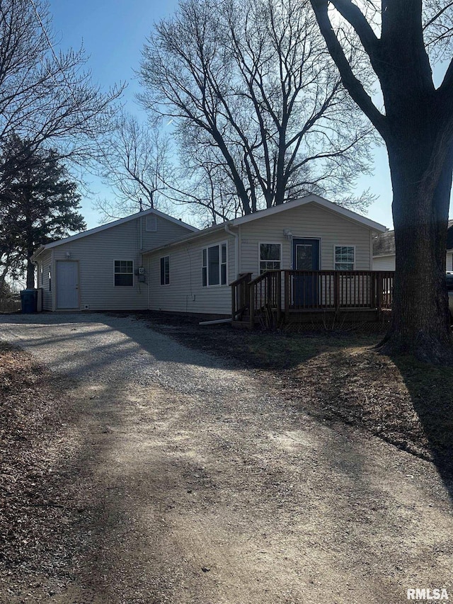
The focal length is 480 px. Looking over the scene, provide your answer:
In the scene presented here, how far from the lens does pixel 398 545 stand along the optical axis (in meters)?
2.71

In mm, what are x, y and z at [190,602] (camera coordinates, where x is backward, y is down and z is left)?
(-2189, 1361, 165)

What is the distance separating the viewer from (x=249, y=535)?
110 inches

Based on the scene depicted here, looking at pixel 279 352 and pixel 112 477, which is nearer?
pixel 112 477

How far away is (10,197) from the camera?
7.76m

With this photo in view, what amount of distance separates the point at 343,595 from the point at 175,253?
17.0 metres

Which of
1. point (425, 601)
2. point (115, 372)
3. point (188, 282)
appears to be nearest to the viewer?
point (425, 601)

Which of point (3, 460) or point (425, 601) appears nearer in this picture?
point (425, 601)

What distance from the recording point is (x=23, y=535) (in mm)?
2703

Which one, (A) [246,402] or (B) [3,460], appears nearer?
(B) [3,460]

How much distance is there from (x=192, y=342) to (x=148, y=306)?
1268 cm

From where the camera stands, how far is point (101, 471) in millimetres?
3584

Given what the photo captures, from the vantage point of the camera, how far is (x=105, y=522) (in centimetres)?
288

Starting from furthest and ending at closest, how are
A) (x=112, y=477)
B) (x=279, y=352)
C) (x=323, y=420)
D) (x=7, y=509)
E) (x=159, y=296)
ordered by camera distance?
(x=159, y=296)
(x=279, y=352)
(x=323, y=420)
(x=112, y=477)
(x=7, y=509)

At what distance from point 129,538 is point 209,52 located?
26.6m

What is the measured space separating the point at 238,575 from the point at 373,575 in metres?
0.68

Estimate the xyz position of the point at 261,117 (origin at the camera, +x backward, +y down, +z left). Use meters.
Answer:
(-26.70, -10.15, -1.93)

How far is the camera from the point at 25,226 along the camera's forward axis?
1184 centimetres

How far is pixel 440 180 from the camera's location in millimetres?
7414

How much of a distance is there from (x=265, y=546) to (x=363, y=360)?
4596mm

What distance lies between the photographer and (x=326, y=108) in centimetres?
2550

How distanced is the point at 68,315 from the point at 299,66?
17.5 meters

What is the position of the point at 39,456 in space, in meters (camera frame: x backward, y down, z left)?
(-3.83, 1.22, 1.48)
